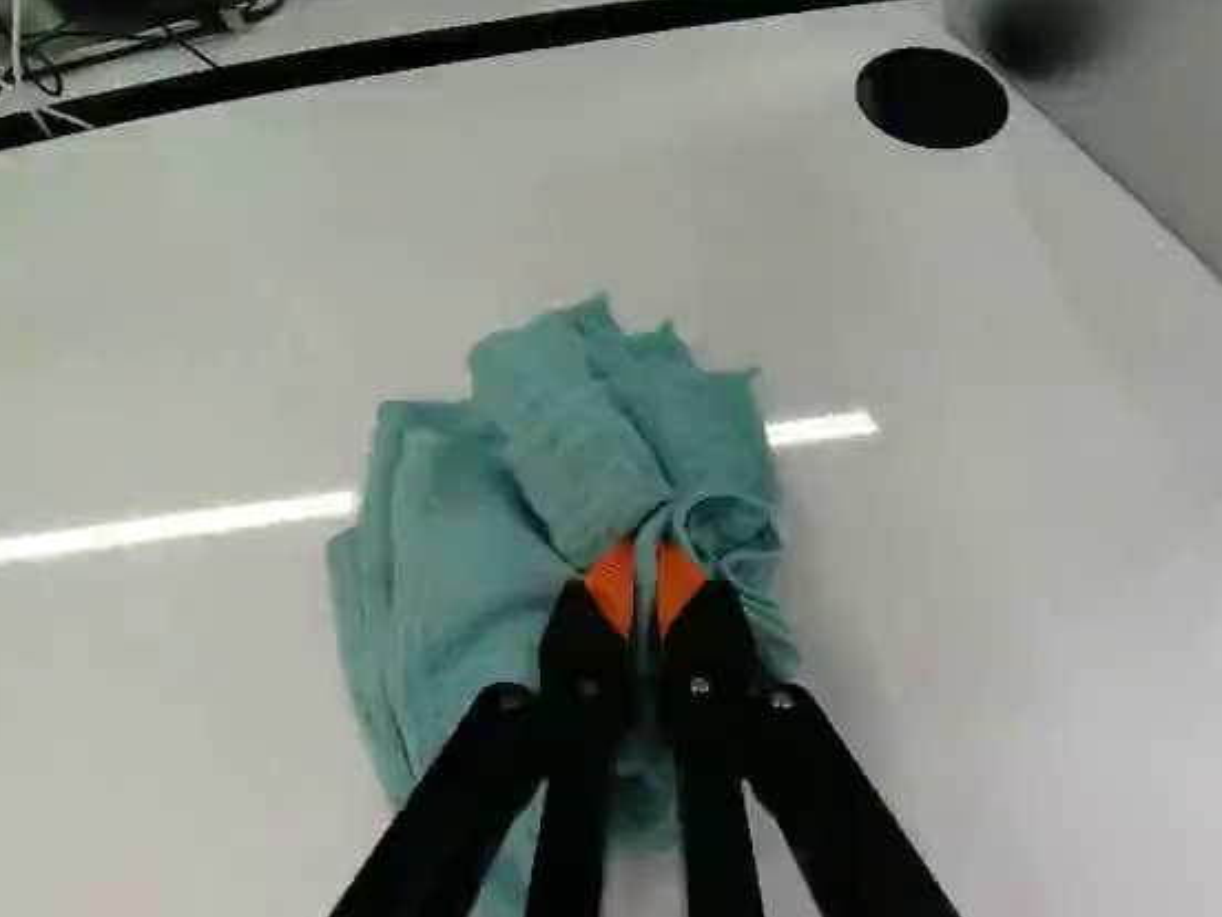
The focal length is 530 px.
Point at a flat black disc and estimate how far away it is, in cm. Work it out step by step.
Location: (930, 94)
Opposite edges: (854, 89), (1008, 106)
Size in pixels = √((1008 - 854)² + (106 - 89)²) = 155 px
Physical size ≈ 9.2 cm
Depth = focal length · physical size / size in pixels = 530 · 9.2 / 155 = 31.5 cm
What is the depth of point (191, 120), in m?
0.32
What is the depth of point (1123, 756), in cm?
18.7
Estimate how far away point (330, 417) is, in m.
0.25
